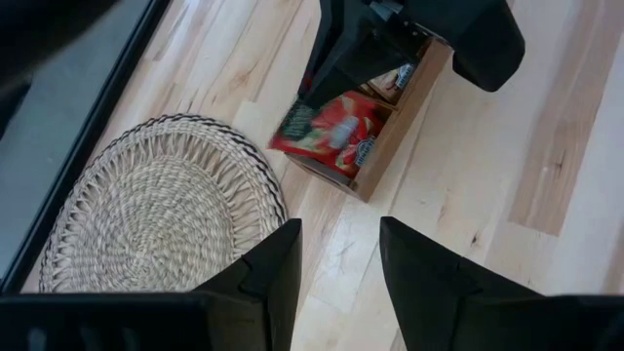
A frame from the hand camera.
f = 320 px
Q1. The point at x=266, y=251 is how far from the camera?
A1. 3.1in

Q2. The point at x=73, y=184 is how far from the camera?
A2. 17.9in

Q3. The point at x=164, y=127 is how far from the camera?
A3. 16.5in

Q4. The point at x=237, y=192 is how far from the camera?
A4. 14.0in

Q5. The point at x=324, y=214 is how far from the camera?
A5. 12.4in

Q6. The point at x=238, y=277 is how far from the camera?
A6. 2.6in

